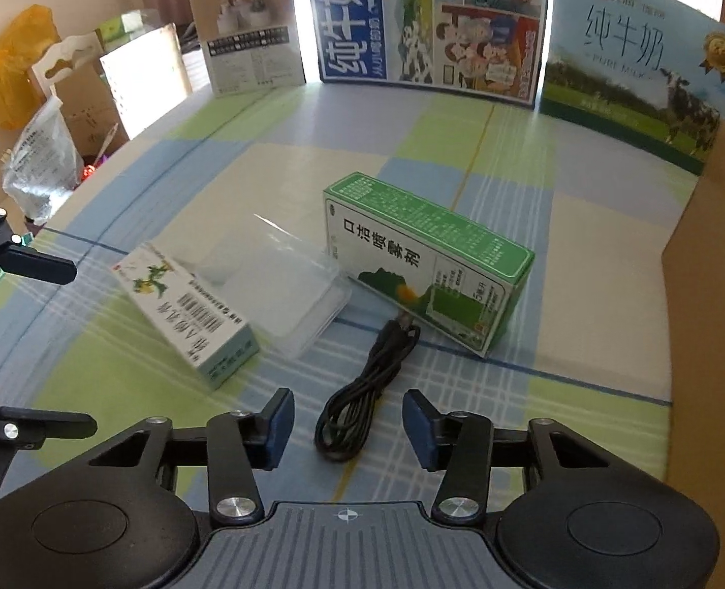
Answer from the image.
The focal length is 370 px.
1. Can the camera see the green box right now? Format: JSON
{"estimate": true}
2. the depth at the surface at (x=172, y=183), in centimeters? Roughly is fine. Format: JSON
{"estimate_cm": 32}
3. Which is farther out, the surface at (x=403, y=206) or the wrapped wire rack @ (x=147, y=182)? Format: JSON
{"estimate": null}
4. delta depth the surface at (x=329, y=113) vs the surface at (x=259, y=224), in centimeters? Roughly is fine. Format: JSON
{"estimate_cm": 11}
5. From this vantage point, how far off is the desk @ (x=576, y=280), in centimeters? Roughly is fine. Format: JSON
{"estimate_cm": 22}
